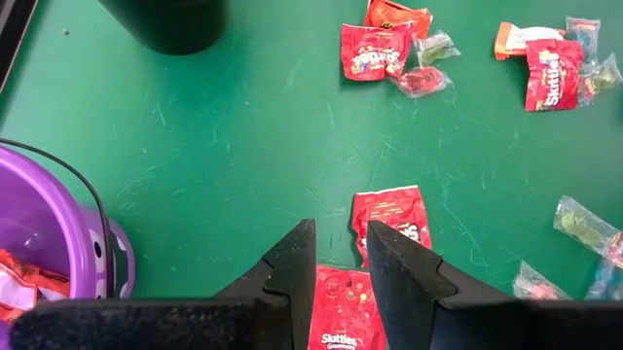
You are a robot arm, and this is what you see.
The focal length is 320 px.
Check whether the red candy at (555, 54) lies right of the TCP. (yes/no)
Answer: yes
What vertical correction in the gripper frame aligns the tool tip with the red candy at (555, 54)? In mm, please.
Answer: up: 66 millimeters
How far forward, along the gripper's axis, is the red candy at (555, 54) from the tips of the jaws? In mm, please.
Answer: roughly 281 millimeters
